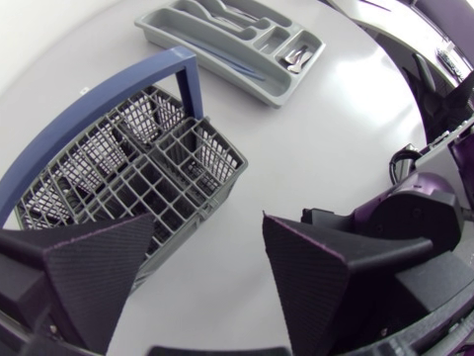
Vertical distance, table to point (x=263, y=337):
0.0 cm.
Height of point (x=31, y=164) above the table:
21.6 cm.
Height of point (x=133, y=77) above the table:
21.4 cm.
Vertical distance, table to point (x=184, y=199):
12.1 cm.
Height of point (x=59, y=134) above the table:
21.7 cm.
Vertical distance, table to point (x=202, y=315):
0.0 cm.
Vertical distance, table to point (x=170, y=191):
11.7 cm.
